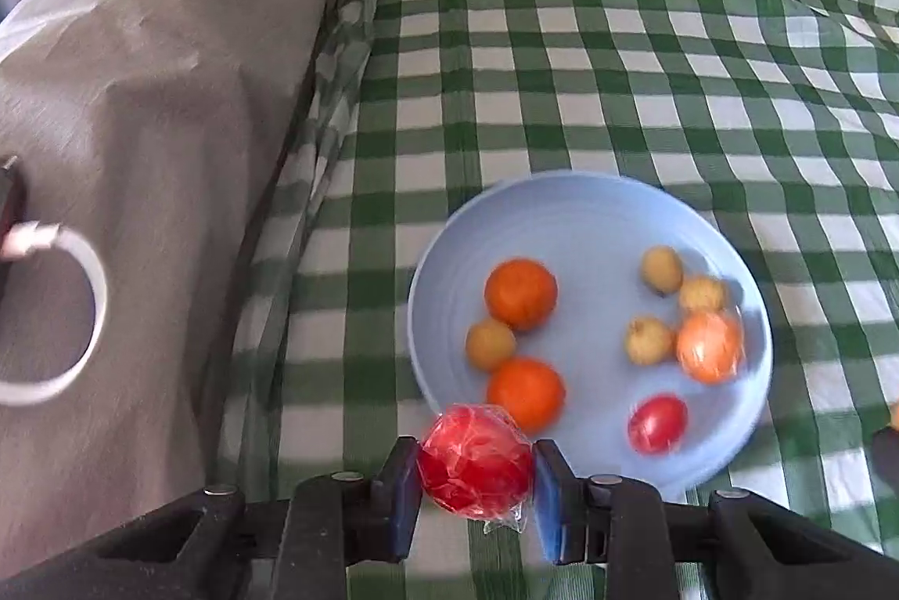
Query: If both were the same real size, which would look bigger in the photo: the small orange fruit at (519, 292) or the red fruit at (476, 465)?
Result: the red fruit
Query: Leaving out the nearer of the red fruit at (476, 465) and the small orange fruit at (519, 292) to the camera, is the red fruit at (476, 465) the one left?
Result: no
